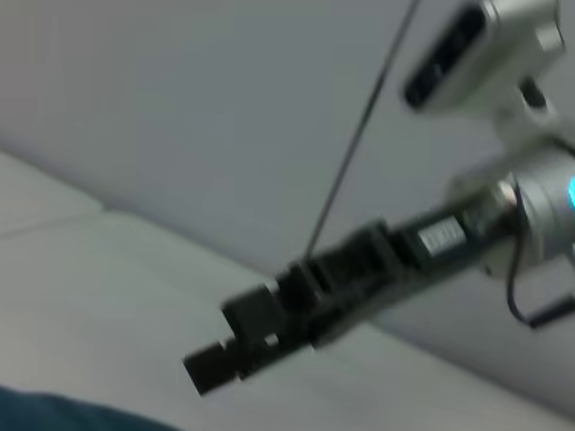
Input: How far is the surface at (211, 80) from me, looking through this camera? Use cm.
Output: Approximately 80.1 centimetres.
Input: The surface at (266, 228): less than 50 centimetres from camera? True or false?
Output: false
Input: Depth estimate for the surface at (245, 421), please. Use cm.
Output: Estimated at 52.9 centimetres.
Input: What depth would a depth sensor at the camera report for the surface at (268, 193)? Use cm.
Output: Depth: 80.2 centimetres.
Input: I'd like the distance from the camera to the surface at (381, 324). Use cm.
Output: Looks like 78.0 centimetres.
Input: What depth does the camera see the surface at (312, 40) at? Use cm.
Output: 77.6 centimetres or so.
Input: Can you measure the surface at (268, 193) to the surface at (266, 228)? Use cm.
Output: I'd say 3.1 centimetres.
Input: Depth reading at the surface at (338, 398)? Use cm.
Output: The camera is 61.1 centimetres from the surface at (338, 398).
